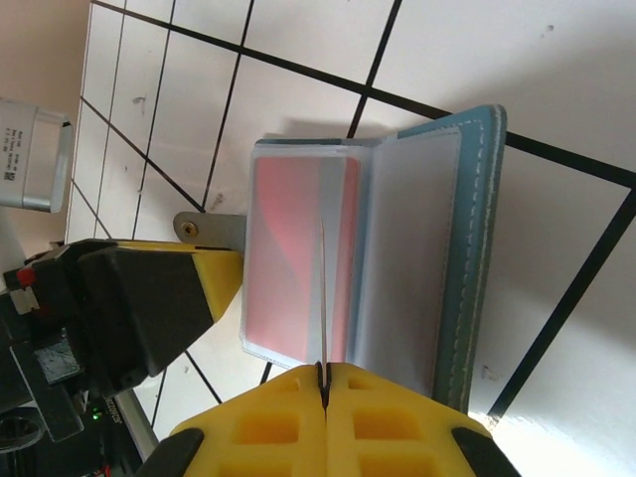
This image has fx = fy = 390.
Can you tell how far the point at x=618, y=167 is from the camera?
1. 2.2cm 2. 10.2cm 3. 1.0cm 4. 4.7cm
2

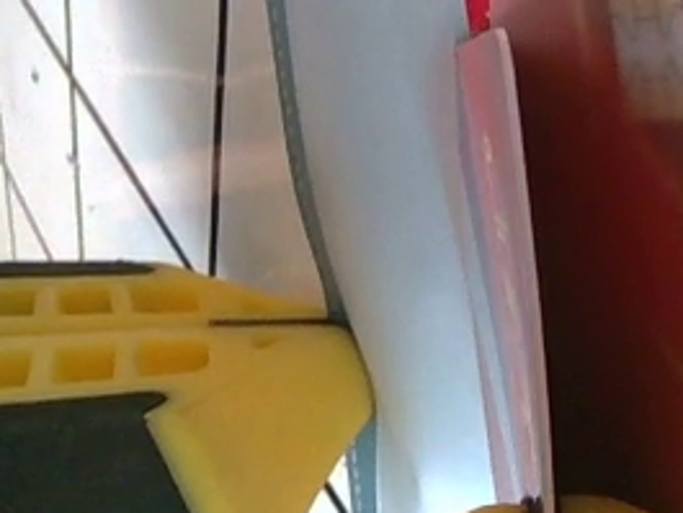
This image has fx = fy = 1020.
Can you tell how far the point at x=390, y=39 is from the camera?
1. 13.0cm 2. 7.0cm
1

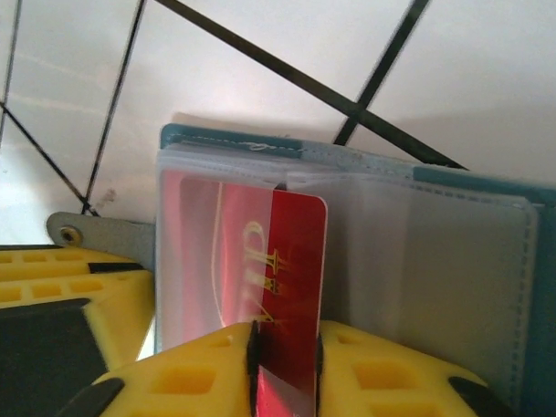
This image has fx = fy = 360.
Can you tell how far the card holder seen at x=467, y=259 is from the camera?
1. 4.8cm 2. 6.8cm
2

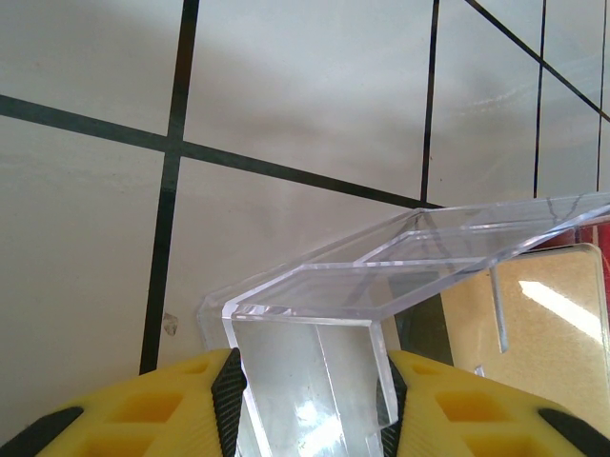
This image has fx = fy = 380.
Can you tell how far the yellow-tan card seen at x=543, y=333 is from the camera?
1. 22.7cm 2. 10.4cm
2

